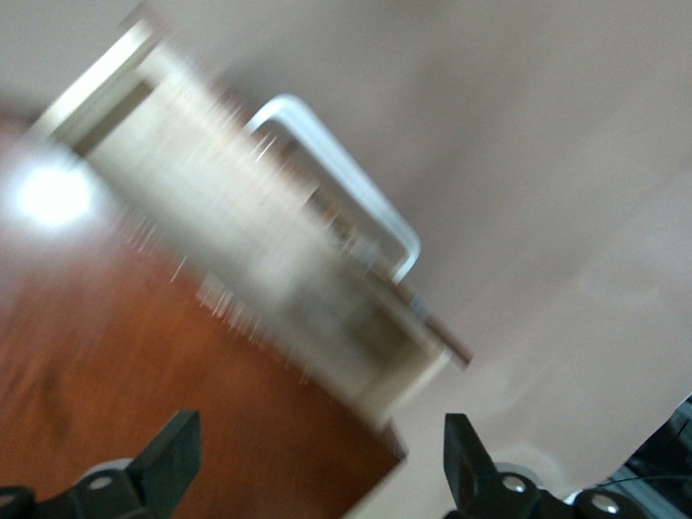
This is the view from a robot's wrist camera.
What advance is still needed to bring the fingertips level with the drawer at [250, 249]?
186 mm
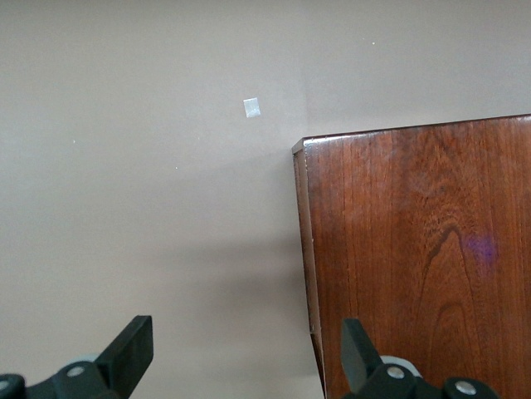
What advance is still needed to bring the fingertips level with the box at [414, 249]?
197 mm
